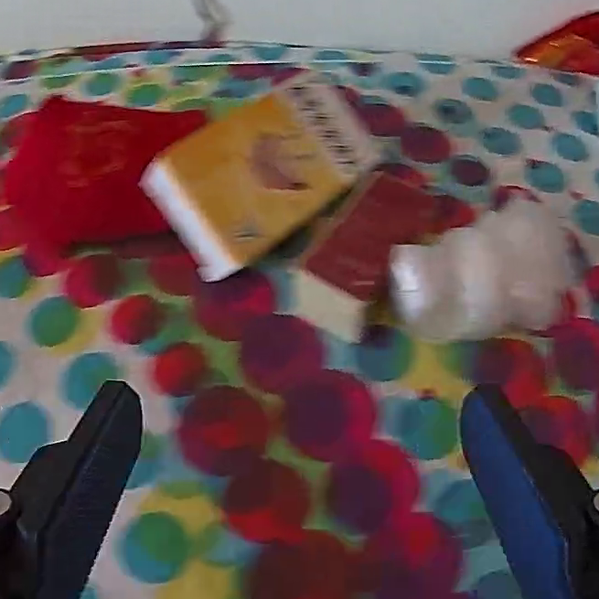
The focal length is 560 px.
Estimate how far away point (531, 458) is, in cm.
8.3
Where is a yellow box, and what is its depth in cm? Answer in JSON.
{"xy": [257, 183], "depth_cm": 21.3}
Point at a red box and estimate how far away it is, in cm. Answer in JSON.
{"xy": [367, 247], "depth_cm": 20.2}
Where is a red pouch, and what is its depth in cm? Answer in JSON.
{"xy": [92, 165], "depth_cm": 21.7}
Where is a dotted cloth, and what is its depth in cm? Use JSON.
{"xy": [28, 357], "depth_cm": 20.1}
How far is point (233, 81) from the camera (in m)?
0.32
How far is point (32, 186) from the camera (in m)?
0.22
